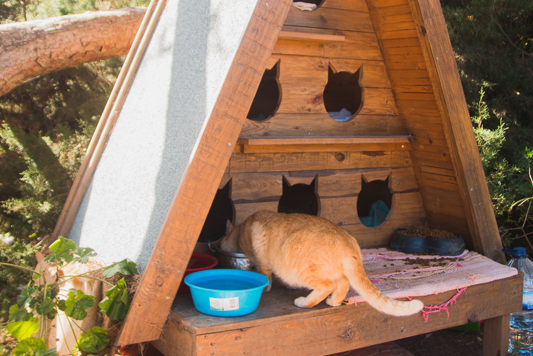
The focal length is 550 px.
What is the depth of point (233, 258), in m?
2.838
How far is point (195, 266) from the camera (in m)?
2.992
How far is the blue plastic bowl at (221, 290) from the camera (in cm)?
235.4
